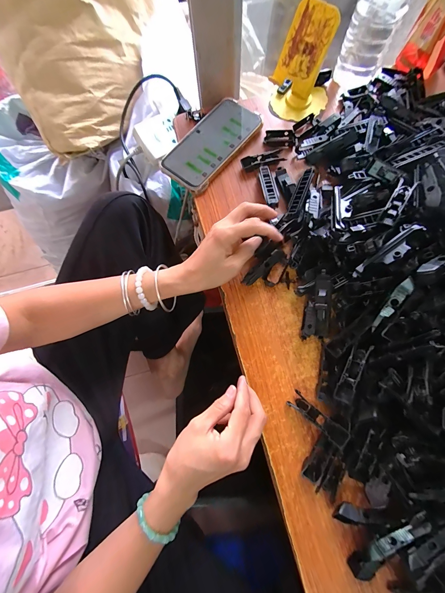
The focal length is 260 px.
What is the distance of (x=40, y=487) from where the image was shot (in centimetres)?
26.4

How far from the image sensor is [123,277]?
0.325m

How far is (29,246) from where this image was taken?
3.513 ft

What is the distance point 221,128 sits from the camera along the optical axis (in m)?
0.405

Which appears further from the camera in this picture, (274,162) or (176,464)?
(274,162)

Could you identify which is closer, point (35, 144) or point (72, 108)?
point (72, 108)

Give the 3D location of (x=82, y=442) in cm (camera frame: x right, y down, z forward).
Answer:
(-18.4, 19.1, 34.0)

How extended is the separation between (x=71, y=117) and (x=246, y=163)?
1.275 ft

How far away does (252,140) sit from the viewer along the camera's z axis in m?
0.408

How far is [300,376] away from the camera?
314 millimetres

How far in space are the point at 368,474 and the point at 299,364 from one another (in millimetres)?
127

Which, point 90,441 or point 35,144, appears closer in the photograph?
point 90,441

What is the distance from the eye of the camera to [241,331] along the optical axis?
0.327 metres

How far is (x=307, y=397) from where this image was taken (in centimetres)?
30.6

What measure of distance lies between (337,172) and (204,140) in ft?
0.679

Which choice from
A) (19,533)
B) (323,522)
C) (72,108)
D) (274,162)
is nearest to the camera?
(19,533)

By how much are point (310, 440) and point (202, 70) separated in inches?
21.52

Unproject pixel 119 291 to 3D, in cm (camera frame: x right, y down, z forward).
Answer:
(-12.5, -0.6, 31.6)

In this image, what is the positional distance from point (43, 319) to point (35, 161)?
1.656 feet

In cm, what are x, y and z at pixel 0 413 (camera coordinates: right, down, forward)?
(-20.1, 10.6, 23.4)

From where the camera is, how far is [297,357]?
321 millimetres

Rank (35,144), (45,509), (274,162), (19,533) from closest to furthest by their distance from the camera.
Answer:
(19,533) → (45,509) → (274,162) → (35,144)

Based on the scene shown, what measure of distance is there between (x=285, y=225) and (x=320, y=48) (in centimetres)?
23.6
